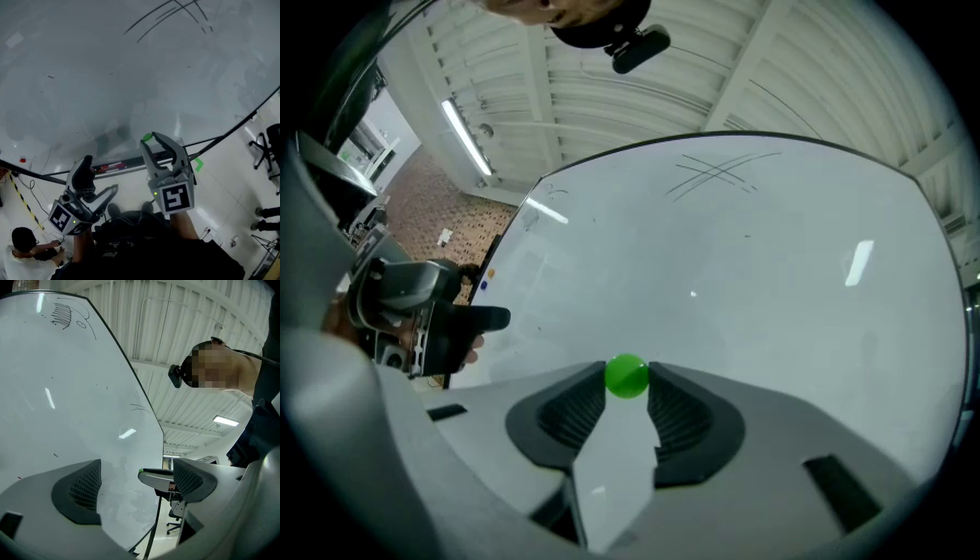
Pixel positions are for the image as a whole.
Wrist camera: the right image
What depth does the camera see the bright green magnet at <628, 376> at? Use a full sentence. Looking through the camera, the bright green magnet at <628, 376> is about 4.1 in away.
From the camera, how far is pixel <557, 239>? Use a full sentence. In camera coordinates, pixel <557, 239> has a depth of 12.4 in.
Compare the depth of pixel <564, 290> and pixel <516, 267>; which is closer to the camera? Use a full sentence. Comparing pixel <564, 290> with pixel <516, 267>, the nearer to the camera is pixel <564, 290>.
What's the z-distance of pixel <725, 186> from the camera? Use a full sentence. The camera sees pixel <725, 186> at a depth of 8.3 in.
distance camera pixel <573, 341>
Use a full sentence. The estimated depth of pixel <573, 341> from the camera is 8.1 in.
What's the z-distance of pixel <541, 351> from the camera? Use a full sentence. From the lens, pixel <541, 351> is about 8.7 in away.
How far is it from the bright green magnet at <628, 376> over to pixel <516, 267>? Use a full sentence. distance from the bright green magnet at <628, 376> to pixel <516, 267> is roughly 14.5 in
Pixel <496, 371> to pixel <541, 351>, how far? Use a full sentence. The segment joining pixel <496, 371> and pixel <541, 351> has a length of 5.8 in.
